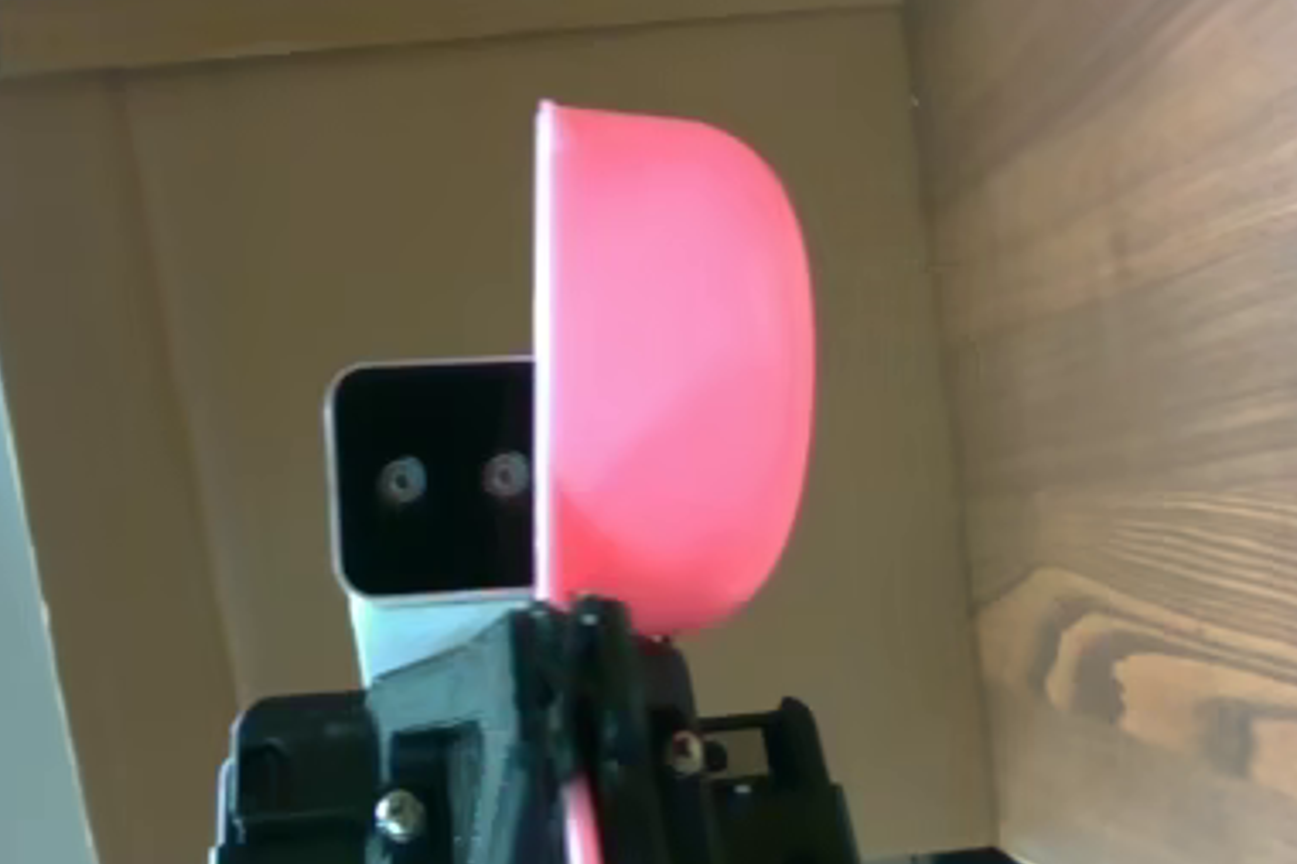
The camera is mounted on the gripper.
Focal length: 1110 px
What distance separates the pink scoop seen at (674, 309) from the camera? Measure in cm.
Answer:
Approximately 12.6cm.
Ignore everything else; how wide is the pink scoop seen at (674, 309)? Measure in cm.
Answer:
Approximately 3.1cm.
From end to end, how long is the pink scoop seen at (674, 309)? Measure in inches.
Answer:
Approximately 2.4in.
